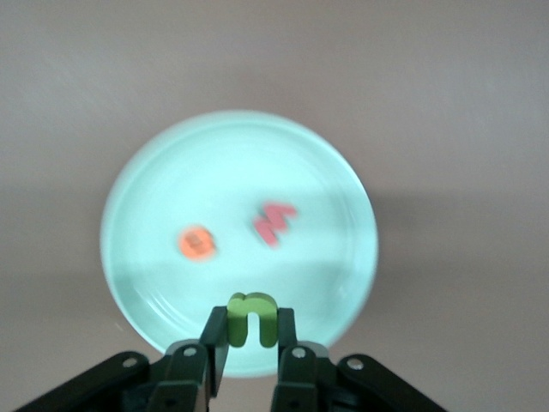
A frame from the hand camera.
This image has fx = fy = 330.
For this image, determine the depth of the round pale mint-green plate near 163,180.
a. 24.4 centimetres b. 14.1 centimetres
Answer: a. 24.4 centimetres
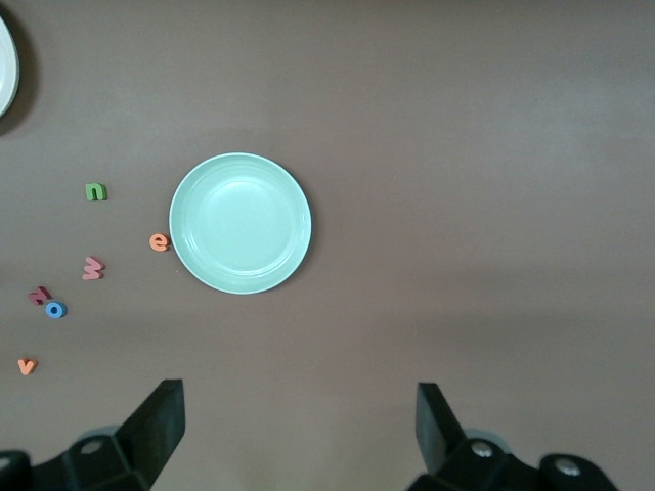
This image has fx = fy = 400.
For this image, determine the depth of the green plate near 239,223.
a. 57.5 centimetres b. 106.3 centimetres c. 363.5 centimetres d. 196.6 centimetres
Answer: a. 57.5 centimetres
